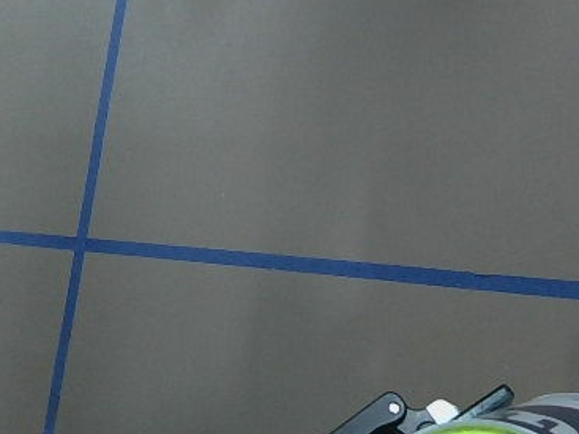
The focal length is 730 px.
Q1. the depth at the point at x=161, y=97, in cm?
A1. 55.1 centimeters

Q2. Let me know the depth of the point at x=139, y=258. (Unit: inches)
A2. 21.1 inches

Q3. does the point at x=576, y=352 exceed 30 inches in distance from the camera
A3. No

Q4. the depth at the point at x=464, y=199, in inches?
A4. 16.7 inches

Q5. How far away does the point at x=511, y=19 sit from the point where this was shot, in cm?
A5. 42.8 centimeters

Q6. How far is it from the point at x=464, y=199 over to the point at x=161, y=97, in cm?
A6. 24.6 centimeters

